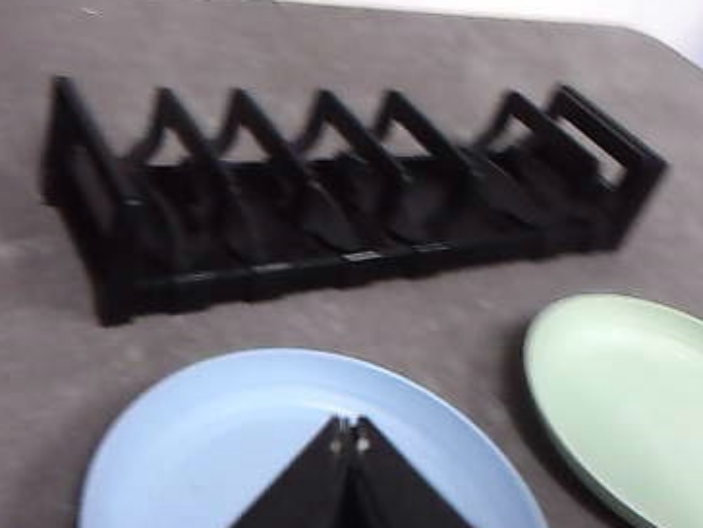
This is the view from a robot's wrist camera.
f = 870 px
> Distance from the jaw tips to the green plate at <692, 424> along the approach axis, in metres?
0.341 metres
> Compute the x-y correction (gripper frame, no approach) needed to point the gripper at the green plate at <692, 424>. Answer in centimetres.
Right by 20.3 centimetres, then down by 19.6 centimetres
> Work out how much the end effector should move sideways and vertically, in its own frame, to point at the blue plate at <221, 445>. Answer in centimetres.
Left by 5.9 centimetres, then down by 14.6 centimetres
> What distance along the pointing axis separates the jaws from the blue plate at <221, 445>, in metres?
0.235 metres
